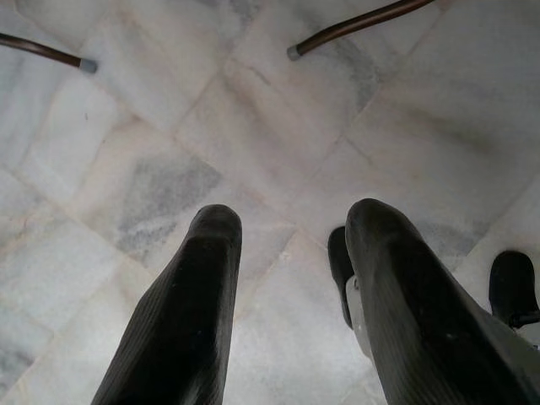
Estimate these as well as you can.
Of the spot at <344, 283> and the spot at <67, 79>, which one is farther from the camera? Answer: It's the spot at <67, 79>.
Find the distance between the spot at <113, 84> and the camera. Answer: Around 69.7 cm.
Depth reading at the spot at <91, 200>? Answer: The depth is 70.0 cm.
how far away is the spot at <277, 259> from the camera in this shot Answer: About 65.3 cm from the camera.
Give me the depth of the spot at <359, 392>. Answer: Its depth is about 63.1 cm.
So how far away from us is the spot at <43, 105> in this picture? Answer: The camera is 71.4 cm from the spot at <43, 105>.
Please compute the straight-line distance between the spot at <344, 283> and the spot at <91, 200>. Answer: Straight line: 52.5 cm.
dist the spot at <113, 84> to the spot at <67, 79>? Answer: Close to 10.4 cm.
